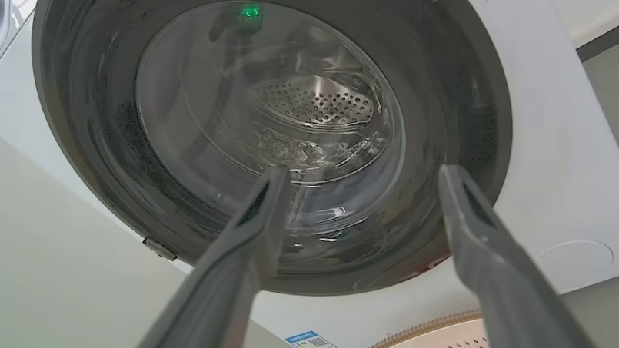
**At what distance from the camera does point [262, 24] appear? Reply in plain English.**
The z-distance from the camera to point [262, 24] is 396 mm.

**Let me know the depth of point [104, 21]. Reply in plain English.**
Along the camera's viewing axis, point [104, 21] is 384 mm out.

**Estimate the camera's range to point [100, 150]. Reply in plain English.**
Looking through the camera, point [100, 150] is about 485 mm away.

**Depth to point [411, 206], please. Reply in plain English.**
From the viewpoint of this photo, point [411, 206] is 437 mm away.

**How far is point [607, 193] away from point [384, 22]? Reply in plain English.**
As the crow flies, point [607, 193] to point [384, 22] is 343 mm.

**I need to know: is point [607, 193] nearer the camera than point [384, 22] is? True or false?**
False

